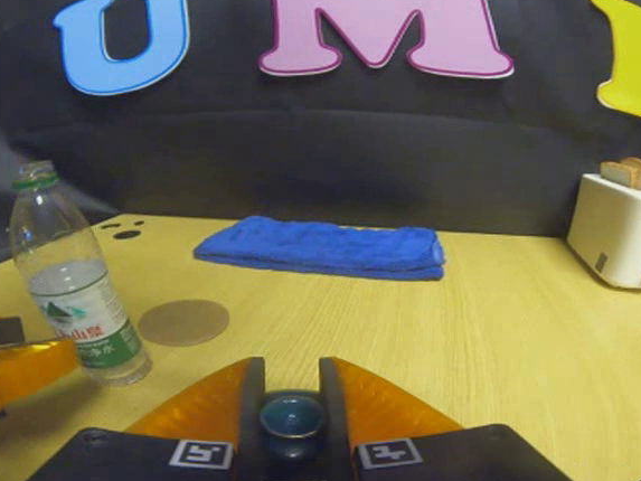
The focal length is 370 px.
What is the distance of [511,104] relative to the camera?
0.48m

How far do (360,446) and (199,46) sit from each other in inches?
24.91

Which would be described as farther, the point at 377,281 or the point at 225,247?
the point at 225,247

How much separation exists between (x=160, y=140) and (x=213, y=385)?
23.99 inches

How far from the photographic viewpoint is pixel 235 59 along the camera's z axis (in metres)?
0.50

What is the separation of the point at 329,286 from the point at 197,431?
1.242ft

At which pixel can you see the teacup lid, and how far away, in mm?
(292,417), 103 mm

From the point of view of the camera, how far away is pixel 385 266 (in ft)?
1.59

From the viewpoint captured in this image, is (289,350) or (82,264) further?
(289,350)

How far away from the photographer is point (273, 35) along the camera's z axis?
1.562 ft

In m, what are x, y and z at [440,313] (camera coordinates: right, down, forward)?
(0.140, 0.096, 0.392)

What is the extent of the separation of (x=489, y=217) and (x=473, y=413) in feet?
1.51

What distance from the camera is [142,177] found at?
0.65m

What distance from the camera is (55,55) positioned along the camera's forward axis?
1.648 ft

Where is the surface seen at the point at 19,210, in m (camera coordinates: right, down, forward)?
(-0.195, -0.021, 0.172)

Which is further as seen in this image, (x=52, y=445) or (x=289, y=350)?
(x=289, y=350)

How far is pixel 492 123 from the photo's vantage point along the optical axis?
1.672 feet

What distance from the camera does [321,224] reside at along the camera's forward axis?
0.63 meters
